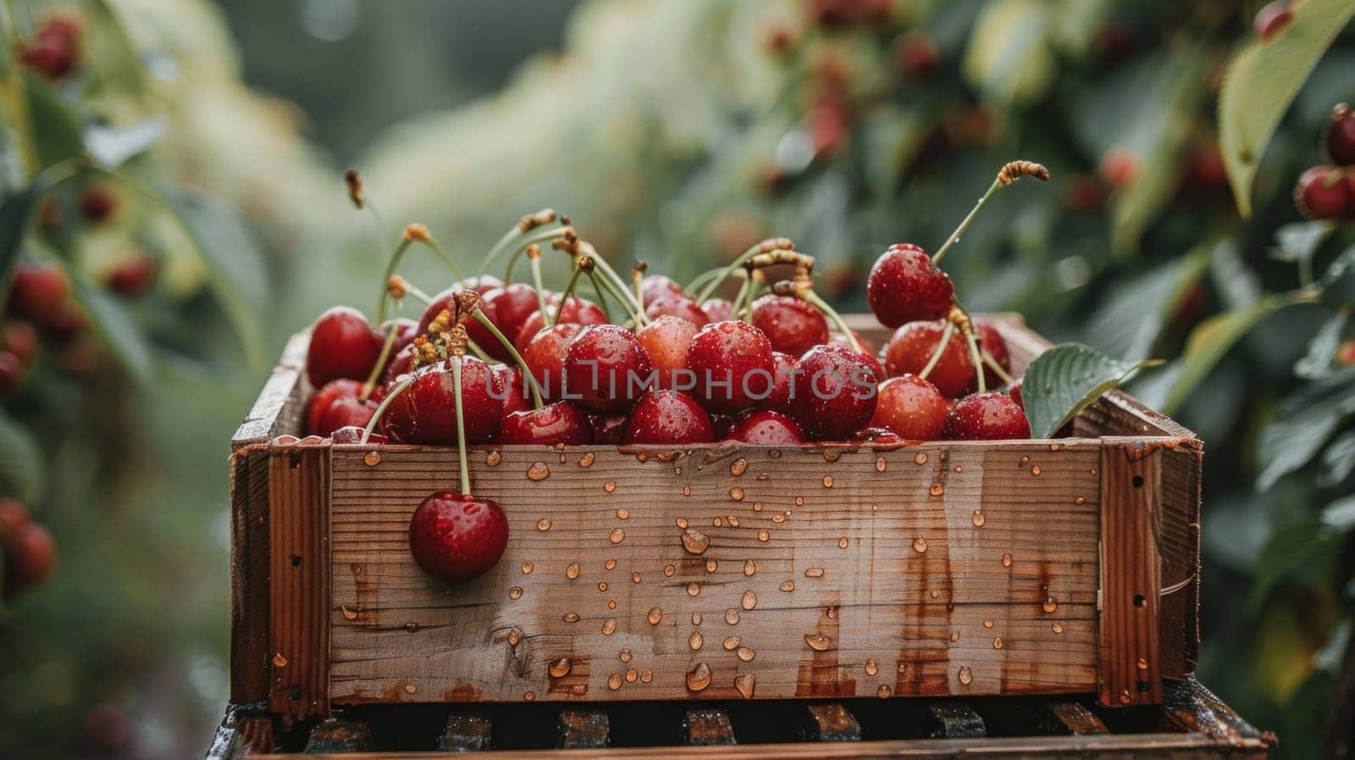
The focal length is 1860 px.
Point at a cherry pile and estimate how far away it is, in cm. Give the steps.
Location: (647, 362)
Opposite edges: (311, 384), (1004, 346)
Span in the image = sqrt((1004 - 311)^2 + (384 - 346)^2) = 694 px
True span: about 18.9 cm
Depth = focal length * true span / span in the image = 1860 * 18.9 / 694 = 50.7 cm
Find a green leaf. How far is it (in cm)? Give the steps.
Location: (228, 264)
Opposite edges: (196, 196), (263, 364)
Span in the image = sqrt((263 - 196)^2 + (364 - 196)^2) = 181 px
True span: about 6.6 cm
Depth = focal length * true span / span in the image = 1860 * 6.6 / 181 = 67.8 cm
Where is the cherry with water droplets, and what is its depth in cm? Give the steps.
Location: (457, 535)
Opposite edges: (410, 540), (507, 531)
Span in the image = sqrt((507 - 410)^2 + (540 - 531)^2) = 97 px
True span: about 2.4 cm
Depth = focal length * true span / span in the image = 1860 * 2.4 / 97 = 46.0 cm
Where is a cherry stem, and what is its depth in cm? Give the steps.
Location: (461, 425)
Opposite edges: (454, 354), (467, 495)
Span in the image = sqrt((467 - 454)^2 + (495 - 354)^2) = 142 px
True span: about 3.5 cm
Depth = focal length * true span / span in the image = 1860 * 3.5 / 142 = 45.8 cm
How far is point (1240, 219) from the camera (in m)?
0.82
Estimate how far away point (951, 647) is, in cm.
48.0
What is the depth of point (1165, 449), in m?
0.48
